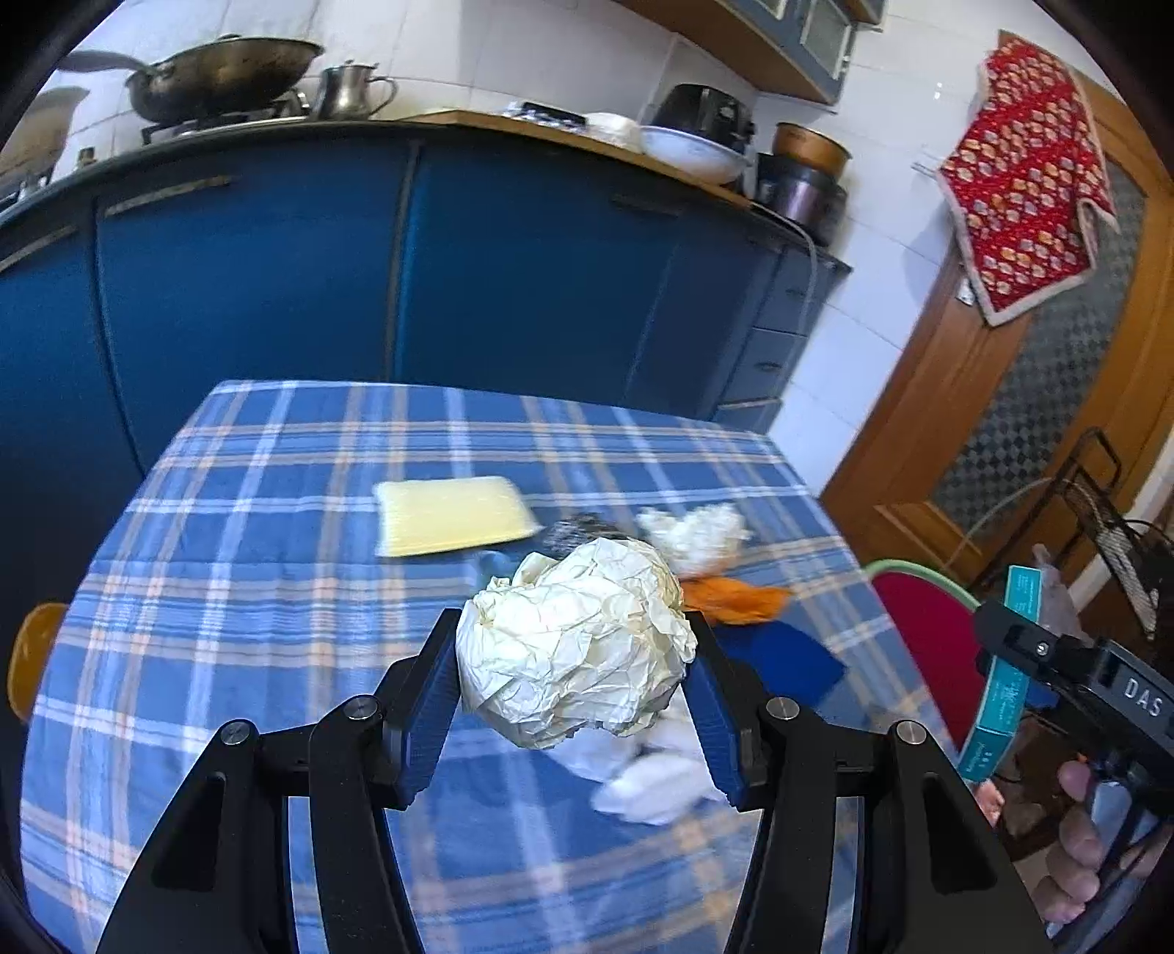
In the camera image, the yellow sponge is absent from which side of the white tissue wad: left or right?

right

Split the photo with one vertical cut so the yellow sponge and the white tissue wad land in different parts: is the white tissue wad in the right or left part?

right

